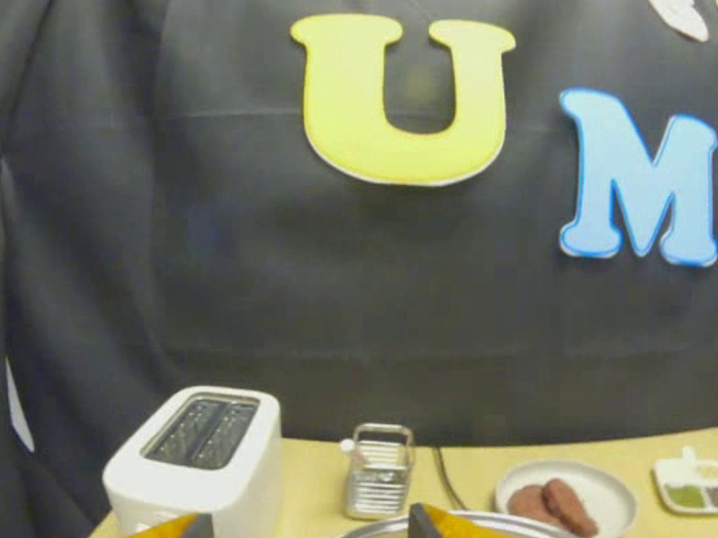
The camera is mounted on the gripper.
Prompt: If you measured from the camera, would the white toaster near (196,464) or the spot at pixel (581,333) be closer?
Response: white toaster near (196,464)

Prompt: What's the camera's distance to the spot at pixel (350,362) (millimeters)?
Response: 695

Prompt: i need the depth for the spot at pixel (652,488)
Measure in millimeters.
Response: 534

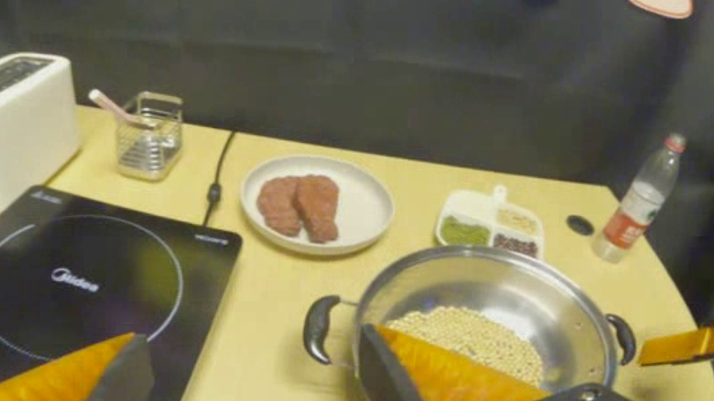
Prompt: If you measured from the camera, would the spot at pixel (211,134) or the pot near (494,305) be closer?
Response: pot near (494,305)

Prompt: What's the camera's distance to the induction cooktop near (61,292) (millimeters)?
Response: 334

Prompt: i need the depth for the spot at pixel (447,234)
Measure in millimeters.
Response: 618

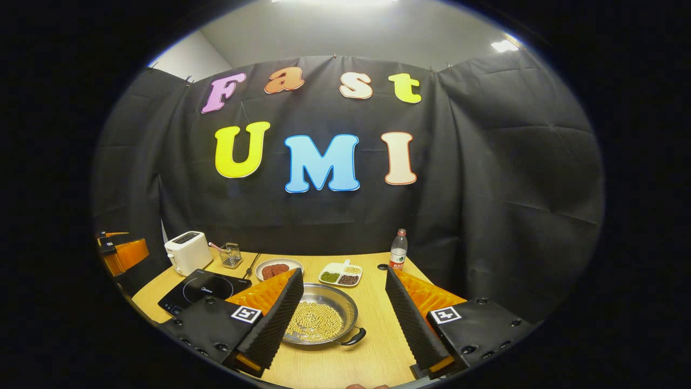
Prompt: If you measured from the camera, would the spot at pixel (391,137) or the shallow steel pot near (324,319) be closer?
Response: shallow steel pot near (324,319)

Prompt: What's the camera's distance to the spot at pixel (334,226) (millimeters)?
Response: 850

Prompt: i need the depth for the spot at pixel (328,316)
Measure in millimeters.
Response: 402

